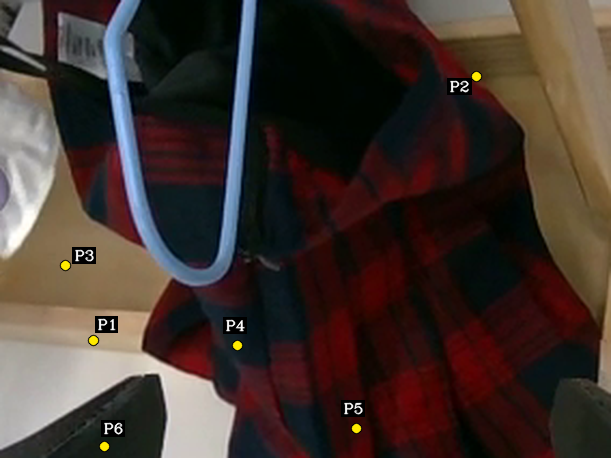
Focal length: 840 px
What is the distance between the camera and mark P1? 58.0 centimetres
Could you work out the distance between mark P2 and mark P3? 35.6 centimetres
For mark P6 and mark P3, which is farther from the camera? mark P3
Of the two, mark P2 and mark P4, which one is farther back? mark P2
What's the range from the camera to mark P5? 42.4 centimetres
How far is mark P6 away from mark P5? 31.9 centimetres
